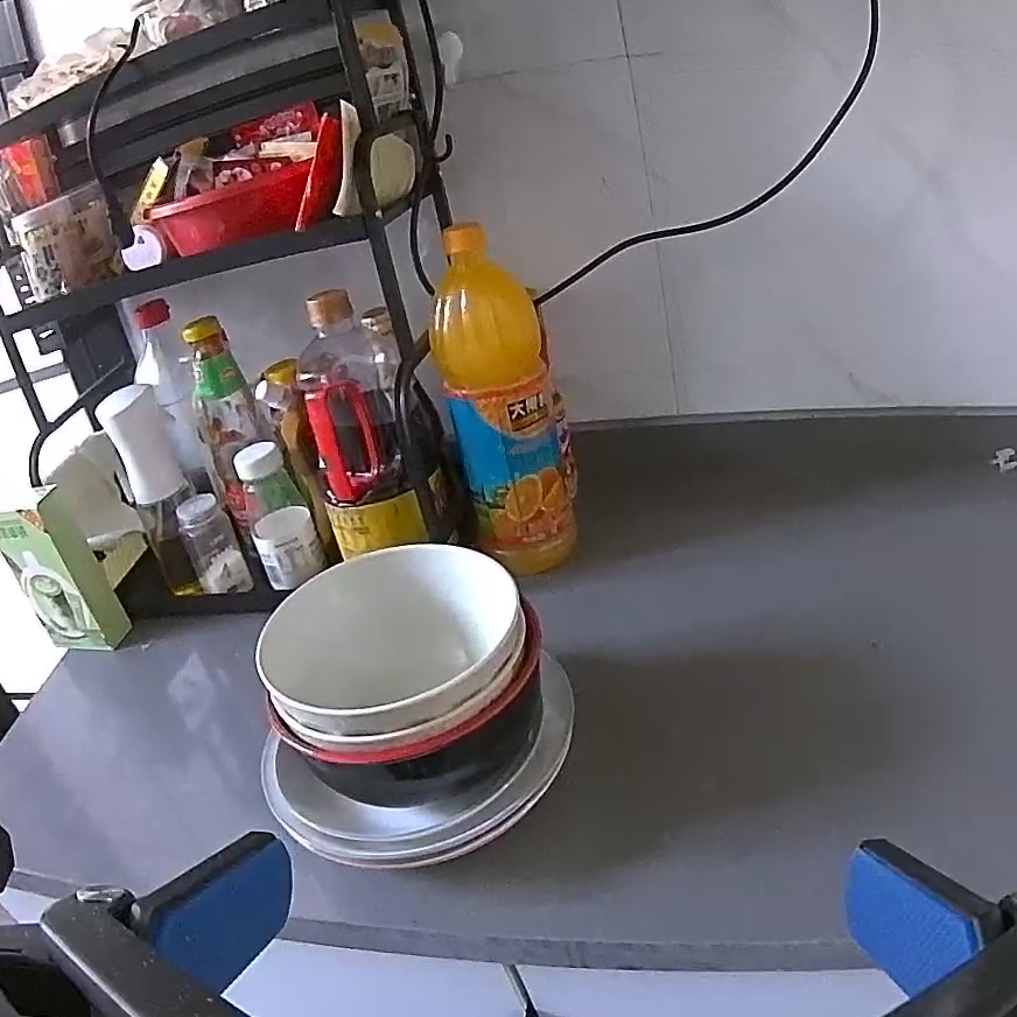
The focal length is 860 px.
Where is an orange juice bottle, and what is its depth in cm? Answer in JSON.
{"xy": [485, 329], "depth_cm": 58.6}
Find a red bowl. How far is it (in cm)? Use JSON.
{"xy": [252, 208], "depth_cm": 55.0}
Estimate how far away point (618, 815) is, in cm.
51.3
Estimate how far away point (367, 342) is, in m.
0.615
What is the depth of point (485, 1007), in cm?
54.2
